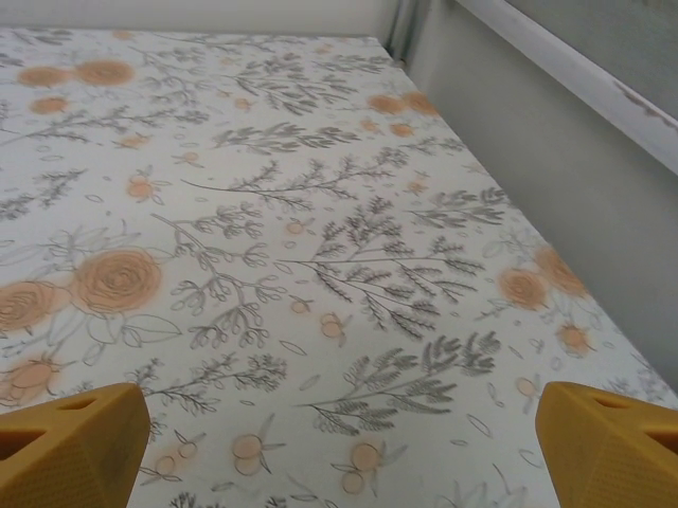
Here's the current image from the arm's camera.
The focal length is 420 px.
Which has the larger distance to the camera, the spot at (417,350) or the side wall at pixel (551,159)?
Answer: The side wall at pixel (551,159)
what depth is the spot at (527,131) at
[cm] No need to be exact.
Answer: 35cm
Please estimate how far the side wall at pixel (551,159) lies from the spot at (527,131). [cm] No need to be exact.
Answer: 4cm
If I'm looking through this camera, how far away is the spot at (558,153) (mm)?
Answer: 329mm
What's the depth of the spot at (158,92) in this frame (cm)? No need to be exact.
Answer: 31cm
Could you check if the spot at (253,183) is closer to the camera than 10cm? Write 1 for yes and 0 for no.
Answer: 0
